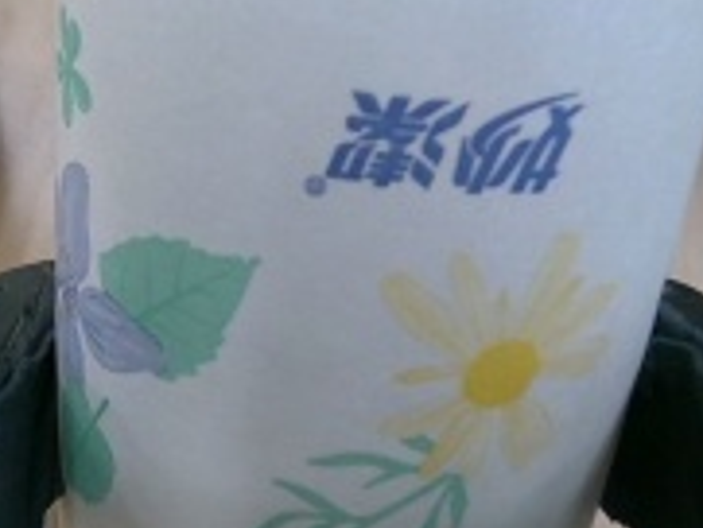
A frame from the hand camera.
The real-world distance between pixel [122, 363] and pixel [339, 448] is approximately 2.0 cm.
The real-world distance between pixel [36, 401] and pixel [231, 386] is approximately 2.5 cm.
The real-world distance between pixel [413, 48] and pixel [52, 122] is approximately 18.4 cm.
